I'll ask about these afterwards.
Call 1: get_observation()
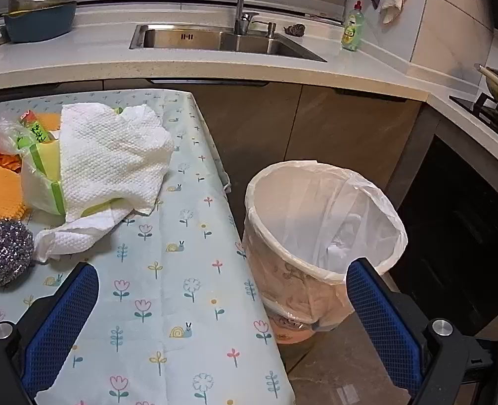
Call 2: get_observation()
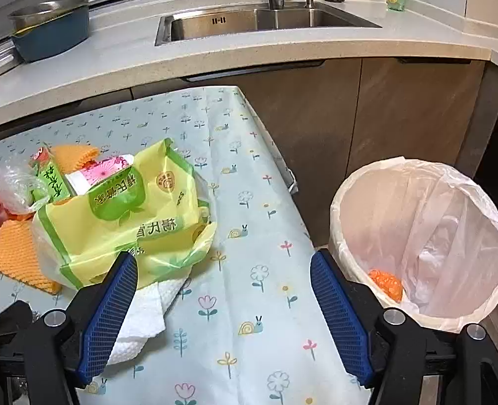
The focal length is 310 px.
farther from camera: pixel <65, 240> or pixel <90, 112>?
Pixel <90, 112>.
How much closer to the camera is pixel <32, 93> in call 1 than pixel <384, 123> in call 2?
19.3 cm.
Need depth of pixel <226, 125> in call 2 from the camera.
44.1 cm.
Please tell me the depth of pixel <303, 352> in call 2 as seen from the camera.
21.1 cm.
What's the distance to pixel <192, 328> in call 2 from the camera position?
23.0 cm.
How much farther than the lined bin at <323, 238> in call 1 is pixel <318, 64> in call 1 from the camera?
20.7 cm.
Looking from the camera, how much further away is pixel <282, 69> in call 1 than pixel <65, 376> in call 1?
52.1 cm.
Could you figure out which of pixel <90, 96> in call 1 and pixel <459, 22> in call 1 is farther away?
Pixel <459, 22> in call 1.
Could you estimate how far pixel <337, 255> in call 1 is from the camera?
57.5 cm.
